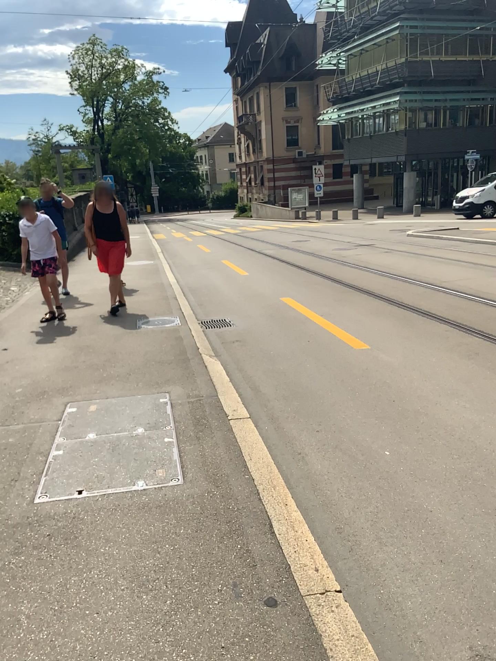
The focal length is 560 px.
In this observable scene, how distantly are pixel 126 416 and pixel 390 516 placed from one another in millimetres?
1891

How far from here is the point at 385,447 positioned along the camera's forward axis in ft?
10.8

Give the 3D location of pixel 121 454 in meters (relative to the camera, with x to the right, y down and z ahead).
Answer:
(-0.72, 0.75, 3.18)

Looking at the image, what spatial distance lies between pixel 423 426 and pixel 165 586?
6.90ft

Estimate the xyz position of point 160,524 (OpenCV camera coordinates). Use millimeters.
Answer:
(-387, 897, 2477)

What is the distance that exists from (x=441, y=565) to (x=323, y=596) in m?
0.56

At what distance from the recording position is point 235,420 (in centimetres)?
358

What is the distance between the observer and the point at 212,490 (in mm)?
2756

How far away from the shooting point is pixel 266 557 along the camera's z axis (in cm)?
223

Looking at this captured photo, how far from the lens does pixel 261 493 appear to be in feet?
8.86

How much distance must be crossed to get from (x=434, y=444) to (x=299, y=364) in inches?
69.5

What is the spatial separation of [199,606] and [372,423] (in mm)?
1994

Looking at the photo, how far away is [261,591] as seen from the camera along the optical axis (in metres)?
2.04

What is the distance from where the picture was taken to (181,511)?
8.45 feet

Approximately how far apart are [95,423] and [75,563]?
1448mm

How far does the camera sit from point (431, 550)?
2.33 m

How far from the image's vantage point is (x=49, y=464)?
307cm

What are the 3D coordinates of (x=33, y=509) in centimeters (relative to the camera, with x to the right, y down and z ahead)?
(-102, 88, 264)
